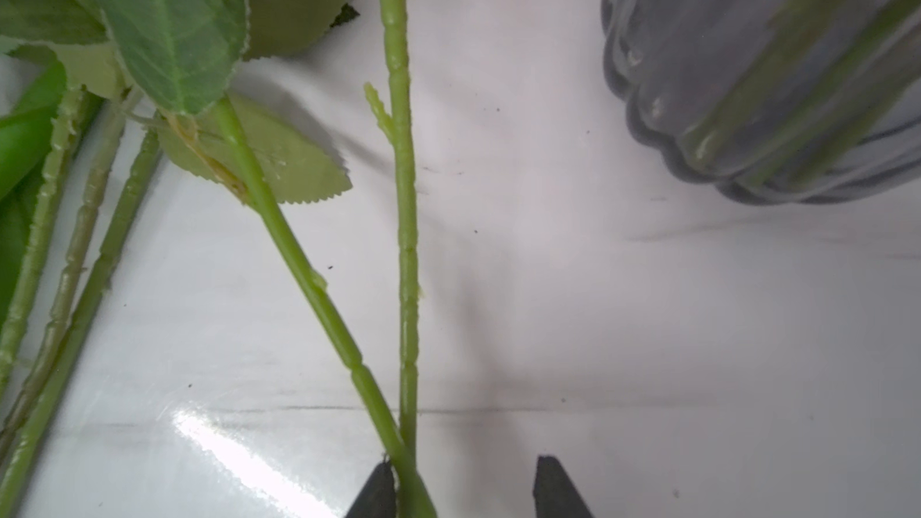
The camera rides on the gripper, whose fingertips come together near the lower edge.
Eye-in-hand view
Q: What's the depth of the ribbed pink-grey vase at (821, 68) in this frame? Reply in plain English.
A: About 6.9 cm from the camera.
Q: Do you need to move left to be aligned with the ribbed pink-grey vase at (821, 68)? True or false?
A: False.
Q: In the hand cam, gripper up or down to aim squarely at the ribbed pink-grey vase at (821, 68)? Reply in plain English.
A: In the picture, up.
